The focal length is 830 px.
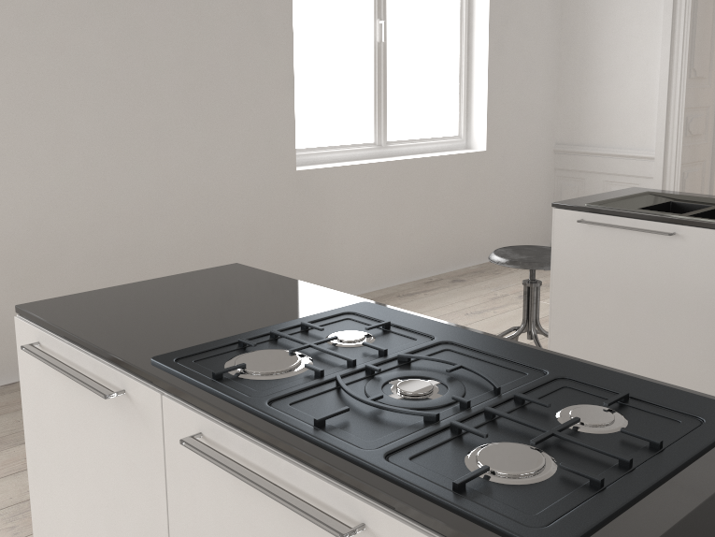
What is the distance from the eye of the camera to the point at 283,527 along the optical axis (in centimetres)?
117

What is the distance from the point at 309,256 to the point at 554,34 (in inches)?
111

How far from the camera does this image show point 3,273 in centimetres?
375

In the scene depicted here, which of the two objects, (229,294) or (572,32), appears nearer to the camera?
(229,294)

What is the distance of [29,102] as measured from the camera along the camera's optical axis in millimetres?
3687

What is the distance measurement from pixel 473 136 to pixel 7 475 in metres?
4.02

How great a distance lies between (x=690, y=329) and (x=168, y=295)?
184 centimetres

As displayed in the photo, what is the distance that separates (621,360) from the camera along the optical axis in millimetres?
3054

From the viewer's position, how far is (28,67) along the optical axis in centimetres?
366

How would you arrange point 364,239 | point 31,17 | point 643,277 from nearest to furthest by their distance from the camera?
point 643,277 < point 31,17 < point 364,239

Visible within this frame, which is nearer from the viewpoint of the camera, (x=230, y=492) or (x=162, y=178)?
(x=230, y=492)

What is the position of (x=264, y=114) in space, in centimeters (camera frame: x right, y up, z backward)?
(-52, 85, -455)

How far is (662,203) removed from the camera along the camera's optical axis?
319 cm

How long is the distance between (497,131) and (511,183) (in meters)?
0.44

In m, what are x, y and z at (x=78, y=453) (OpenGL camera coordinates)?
(-0.55, -0.36, -1.66)

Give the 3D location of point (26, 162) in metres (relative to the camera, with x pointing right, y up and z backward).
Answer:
(-1.48, 0.48, -3.73)

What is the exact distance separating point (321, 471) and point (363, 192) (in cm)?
413

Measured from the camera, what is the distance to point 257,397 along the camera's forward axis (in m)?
1.29

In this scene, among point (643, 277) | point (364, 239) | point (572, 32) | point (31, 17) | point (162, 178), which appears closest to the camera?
point (643, 277)

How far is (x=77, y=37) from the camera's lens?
3.78m

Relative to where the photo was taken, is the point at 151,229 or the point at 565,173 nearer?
the point at 151,229

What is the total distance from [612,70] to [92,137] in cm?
389

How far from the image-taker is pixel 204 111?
429 cm
